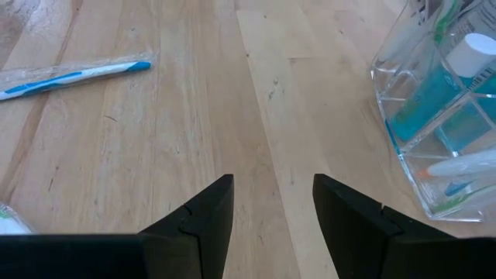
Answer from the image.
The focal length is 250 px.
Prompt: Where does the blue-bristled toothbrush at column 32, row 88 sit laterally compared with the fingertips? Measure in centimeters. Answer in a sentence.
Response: To be in line with the blue-bristled toothbrush at column 32, row 88, the fingertips should slide 19.8 cm left.

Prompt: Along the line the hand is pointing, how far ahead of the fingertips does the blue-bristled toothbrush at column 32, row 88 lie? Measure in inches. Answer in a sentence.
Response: Only counting the approach direction, the blue-bristled toothbrush at column 32, row 88 is forward of the fingertip plane by 4.7 in.

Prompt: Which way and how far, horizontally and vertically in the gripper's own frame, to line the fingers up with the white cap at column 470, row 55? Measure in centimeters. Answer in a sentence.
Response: To center the white cap at column 470, row 55 on the tool axis, the gripper moves 13.4 cm right and 5.1 cm up.

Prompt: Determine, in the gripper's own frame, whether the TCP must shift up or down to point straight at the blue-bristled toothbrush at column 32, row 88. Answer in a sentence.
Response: In the tool frame, pointing straight at the blue-bristled toothbrush at column 32, row 88 requires the gripper to move up.

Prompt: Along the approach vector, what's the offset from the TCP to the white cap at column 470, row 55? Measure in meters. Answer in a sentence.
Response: Projected onto the approach axis, the distance from the fingertips to the white cap at column 470, row 55 comes to 0.075 m.

